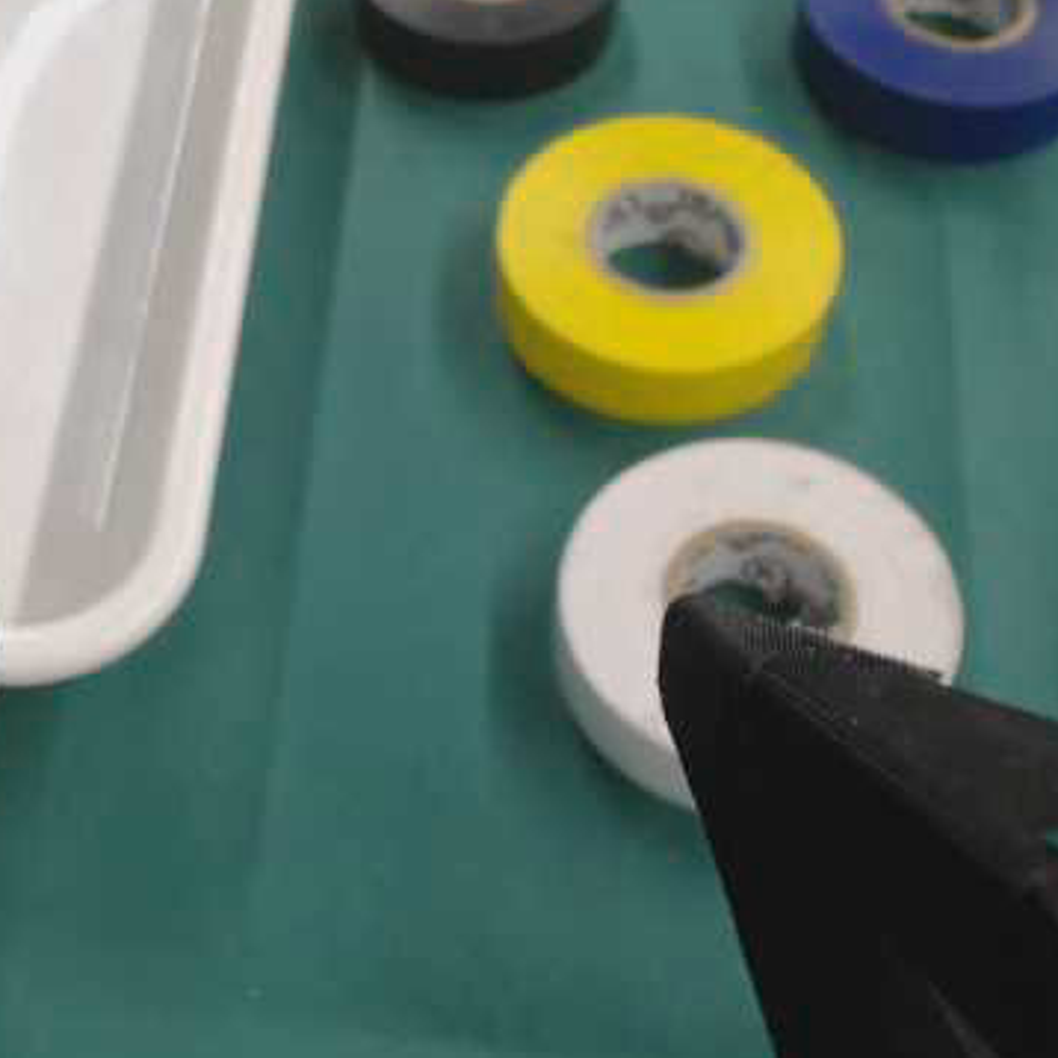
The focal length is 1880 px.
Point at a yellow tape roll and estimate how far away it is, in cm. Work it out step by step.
Position in the image: (707, 344)
Edge pixels: (500, 268), (840, 268)
Size in the image = 840 - 500 = 340 px
True size ≈ 7.4 cm
Distance from the camera = focal length * true size / size in the image = 1880 * 7.4 / 340 = 40.9 cm
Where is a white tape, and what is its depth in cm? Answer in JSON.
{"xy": [772, 521], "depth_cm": 37.3}
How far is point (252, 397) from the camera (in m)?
0.417
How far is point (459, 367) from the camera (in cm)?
42.0
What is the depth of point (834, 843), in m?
0.123
